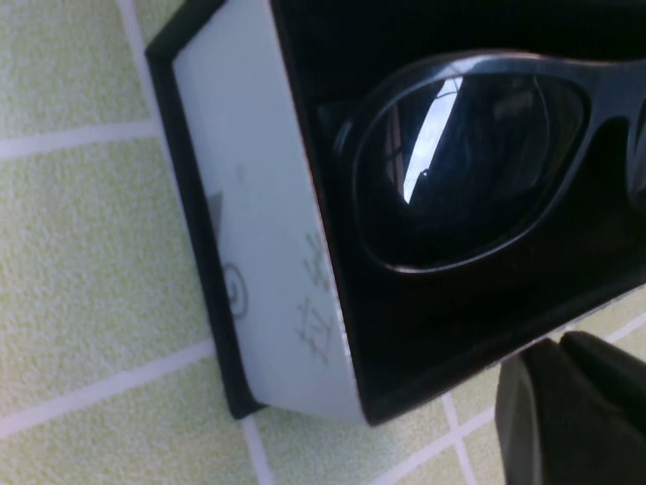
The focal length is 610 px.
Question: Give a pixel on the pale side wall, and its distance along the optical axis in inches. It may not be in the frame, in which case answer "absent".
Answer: (x=273, y=253), 3.8 in

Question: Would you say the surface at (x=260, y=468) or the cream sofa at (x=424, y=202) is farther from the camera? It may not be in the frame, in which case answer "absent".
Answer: absent

